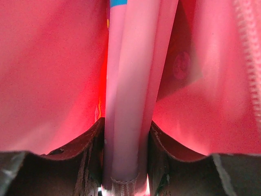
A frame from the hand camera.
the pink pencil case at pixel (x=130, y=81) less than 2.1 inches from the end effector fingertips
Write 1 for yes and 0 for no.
0
